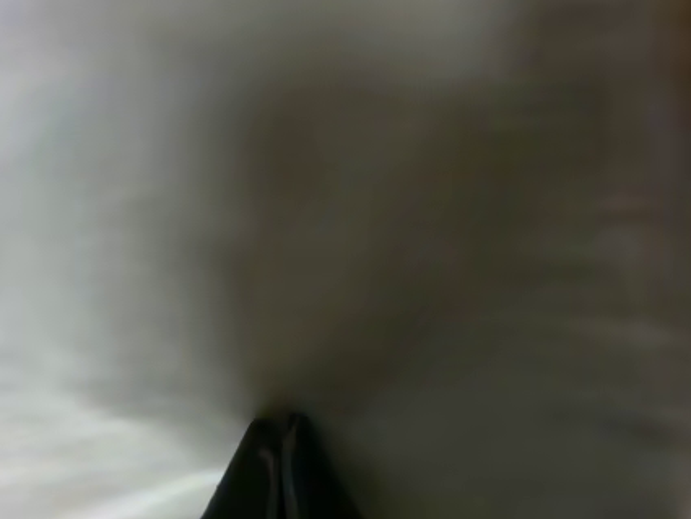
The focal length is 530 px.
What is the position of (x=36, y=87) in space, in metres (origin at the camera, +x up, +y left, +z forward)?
(0.030, 0.053, 0.084)

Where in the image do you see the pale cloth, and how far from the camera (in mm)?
(7, 218), 90 mm

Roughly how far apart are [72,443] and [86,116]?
0.213 ft

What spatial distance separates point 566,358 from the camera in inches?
3.71

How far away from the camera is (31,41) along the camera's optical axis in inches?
3.25

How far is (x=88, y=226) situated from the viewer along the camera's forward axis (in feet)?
0.296

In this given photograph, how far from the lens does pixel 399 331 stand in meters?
0.093

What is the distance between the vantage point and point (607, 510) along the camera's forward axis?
0.330 ft

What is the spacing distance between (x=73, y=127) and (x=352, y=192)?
4.9 cm

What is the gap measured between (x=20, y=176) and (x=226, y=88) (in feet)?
0.135

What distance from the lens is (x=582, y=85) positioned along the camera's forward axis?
8.4cm

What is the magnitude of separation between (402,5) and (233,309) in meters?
0.057

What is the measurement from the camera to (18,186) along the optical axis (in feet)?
0.290

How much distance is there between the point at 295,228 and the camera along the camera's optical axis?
9.0cm

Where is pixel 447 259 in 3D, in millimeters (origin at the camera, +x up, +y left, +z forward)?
(0, -17, 91)
